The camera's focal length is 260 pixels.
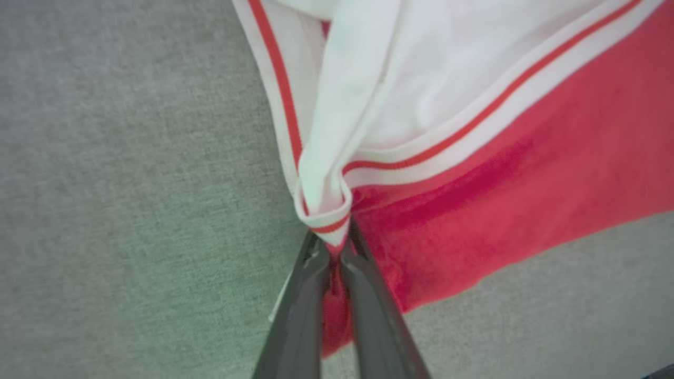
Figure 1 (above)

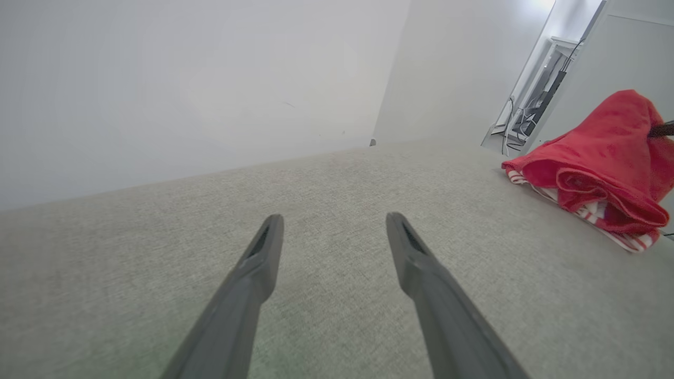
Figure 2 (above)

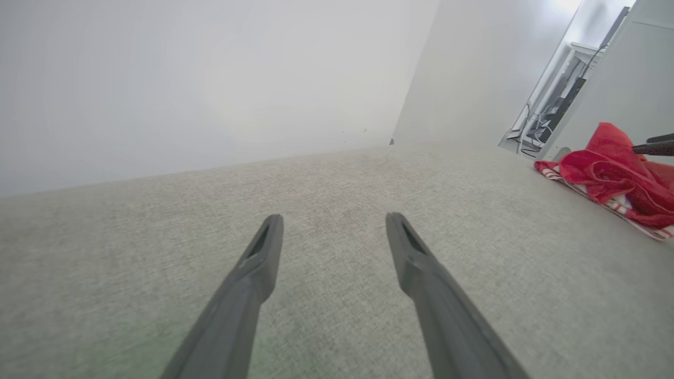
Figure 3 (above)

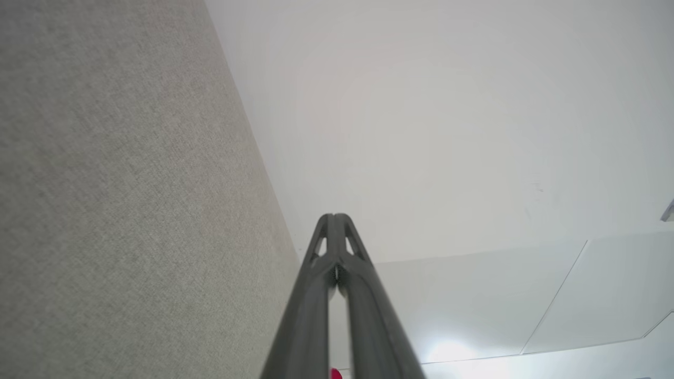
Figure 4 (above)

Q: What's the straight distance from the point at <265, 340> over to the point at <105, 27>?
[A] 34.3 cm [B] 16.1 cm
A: A
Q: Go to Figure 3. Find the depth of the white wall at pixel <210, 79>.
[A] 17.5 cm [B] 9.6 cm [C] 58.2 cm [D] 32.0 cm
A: D
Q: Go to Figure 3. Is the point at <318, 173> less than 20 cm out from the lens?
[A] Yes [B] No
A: B
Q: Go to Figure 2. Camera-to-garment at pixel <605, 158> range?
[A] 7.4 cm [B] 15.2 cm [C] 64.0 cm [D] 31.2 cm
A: D
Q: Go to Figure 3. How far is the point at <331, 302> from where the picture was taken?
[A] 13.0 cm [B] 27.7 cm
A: A
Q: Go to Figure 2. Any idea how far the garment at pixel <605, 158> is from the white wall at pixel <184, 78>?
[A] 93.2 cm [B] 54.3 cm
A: B
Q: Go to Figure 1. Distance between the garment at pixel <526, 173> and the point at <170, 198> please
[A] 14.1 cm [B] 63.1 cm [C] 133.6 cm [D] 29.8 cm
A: A
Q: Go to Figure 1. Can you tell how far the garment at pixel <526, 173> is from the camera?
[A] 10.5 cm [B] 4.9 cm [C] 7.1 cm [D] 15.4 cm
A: A
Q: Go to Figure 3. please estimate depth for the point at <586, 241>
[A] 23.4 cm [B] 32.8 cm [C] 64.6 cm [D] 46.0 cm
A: A
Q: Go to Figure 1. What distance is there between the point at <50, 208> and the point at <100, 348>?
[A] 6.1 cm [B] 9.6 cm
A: A
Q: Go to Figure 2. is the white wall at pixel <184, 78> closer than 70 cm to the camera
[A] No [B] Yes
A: B
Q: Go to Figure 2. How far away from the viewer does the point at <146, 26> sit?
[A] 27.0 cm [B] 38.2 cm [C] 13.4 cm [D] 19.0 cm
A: A
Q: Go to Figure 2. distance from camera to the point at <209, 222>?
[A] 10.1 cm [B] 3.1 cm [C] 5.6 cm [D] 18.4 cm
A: D
